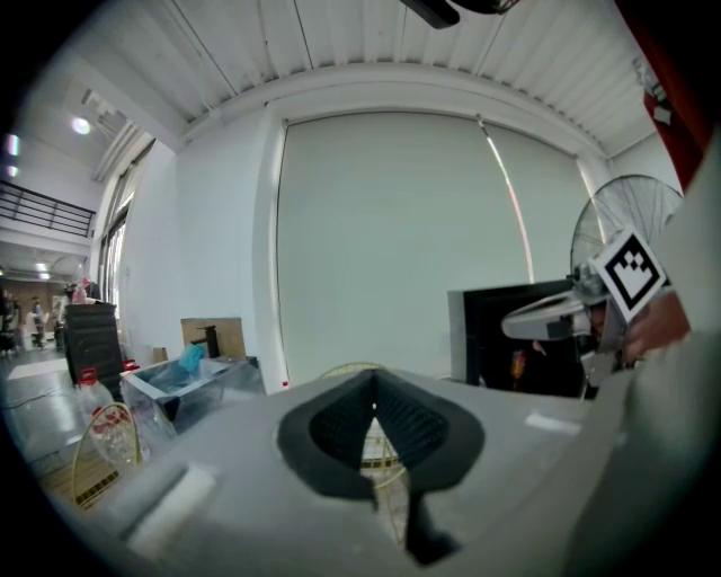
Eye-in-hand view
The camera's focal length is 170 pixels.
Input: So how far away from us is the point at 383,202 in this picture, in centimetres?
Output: 103.6
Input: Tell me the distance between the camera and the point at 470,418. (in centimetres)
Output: 4.6
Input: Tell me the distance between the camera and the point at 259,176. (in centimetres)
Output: 87.3
